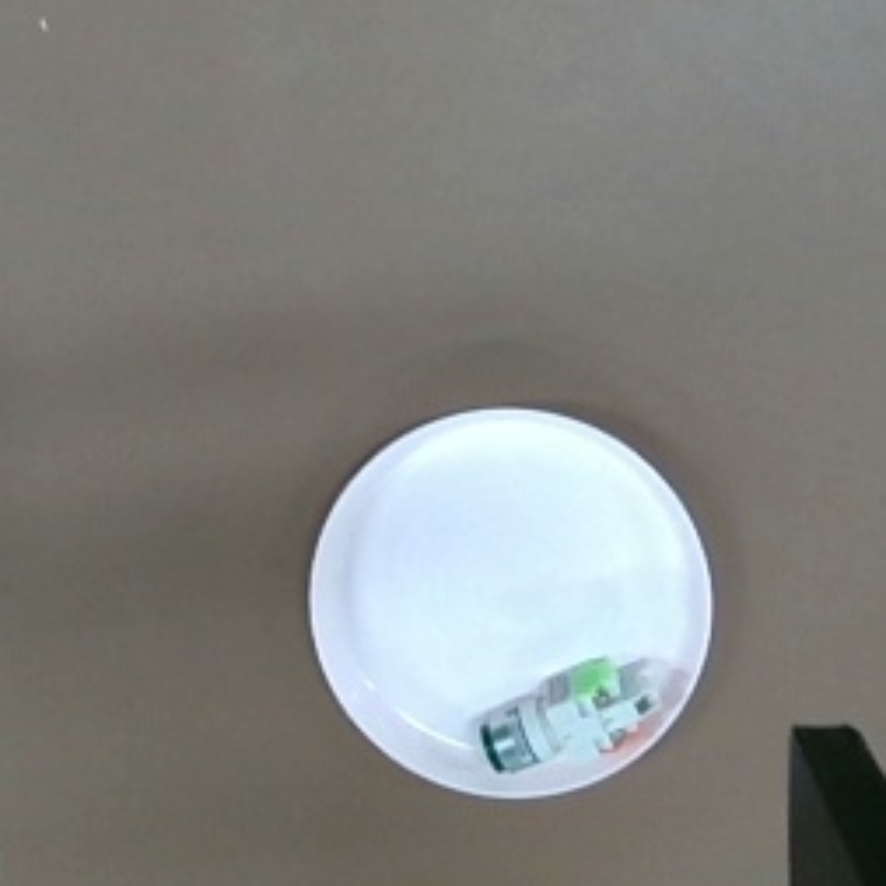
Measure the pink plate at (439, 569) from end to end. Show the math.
Real size ~ 18.5 cm
Edges: (309, 602), (712, 602)
Apparent size = 712 - 309 = 403 px
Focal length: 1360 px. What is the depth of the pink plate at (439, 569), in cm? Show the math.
Depth = focal length * real size / apparent size = 1360 * 18.5 / 403 = 62.4 cm
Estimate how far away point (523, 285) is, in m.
0.62
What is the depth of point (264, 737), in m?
0.65
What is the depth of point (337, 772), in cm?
65.1
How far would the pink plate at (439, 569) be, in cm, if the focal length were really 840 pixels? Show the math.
Depth = focal length * real size / apparent size = 840 * 18.5 / 403 = 38.6 cm
